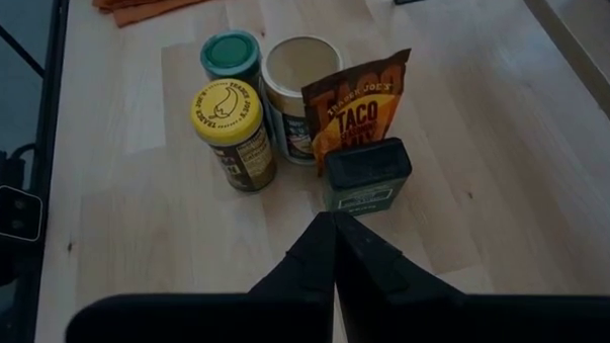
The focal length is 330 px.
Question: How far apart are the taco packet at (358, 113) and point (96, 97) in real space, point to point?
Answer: The estimated distance from point (96, 97) to the taco packet at (358, 113) is 30.6 centimetres.

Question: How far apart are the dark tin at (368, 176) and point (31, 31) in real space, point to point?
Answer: The estimated distance from point (31, 31) to the dark tin at (368, 176) is 47.7 centimetres.

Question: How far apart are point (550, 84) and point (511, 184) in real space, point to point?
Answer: The estimated distance from point (511, 184) to point (550, 84) is 13.6 centimetres.

